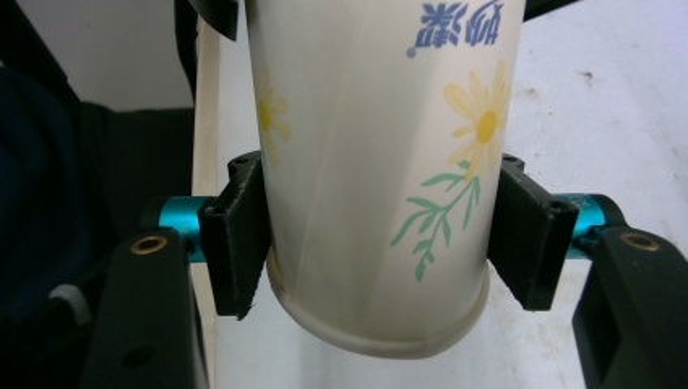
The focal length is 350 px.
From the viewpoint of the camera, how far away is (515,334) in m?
0.178

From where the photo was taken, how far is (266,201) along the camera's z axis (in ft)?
0.319

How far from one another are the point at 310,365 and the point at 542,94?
0.227m

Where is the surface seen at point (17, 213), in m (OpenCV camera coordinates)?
(-0.206, 0.012, 0.221)

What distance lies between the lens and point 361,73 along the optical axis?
6.3 cm

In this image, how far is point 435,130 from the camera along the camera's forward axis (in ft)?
0.220

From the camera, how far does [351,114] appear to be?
0.218 feet

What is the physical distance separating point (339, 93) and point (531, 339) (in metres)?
0.174

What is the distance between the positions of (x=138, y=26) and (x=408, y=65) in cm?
125.5

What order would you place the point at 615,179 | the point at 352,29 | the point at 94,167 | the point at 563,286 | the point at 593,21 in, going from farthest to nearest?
1. the point at 94,167
2. the point at 593,21
3. the point at 615,179
4. the point at 563,286
5. the point at 352,29

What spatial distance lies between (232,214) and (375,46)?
0.148ft

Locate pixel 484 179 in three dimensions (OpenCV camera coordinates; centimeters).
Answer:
(3.1, -0.3, 7.8)

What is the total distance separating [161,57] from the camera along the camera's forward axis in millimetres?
1008

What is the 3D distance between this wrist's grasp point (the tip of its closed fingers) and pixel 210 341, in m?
0.109

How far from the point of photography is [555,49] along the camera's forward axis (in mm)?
260

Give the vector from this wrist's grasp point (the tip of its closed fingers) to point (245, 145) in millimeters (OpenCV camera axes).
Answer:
(-67, -36, 96)

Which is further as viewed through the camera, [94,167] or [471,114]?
[94,167]

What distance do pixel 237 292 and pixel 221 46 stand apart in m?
0.207

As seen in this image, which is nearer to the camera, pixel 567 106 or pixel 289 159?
pixel 289 159

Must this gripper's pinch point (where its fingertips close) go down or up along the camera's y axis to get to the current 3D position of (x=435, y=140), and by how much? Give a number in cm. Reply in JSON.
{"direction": "up", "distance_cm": 1.7}

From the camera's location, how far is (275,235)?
9.2 cm

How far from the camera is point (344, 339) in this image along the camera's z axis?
0.283ft

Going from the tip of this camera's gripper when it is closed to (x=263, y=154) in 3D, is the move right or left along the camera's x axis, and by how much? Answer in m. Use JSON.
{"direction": "left", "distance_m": 0.028}

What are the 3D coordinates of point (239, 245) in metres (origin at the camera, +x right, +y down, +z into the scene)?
(-0.024, 0.012, 0.080)

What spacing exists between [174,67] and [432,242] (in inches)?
43.85

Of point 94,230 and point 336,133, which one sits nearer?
point 336,133

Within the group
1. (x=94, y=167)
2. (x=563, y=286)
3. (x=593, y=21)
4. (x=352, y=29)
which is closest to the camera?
(x=352, y=29)
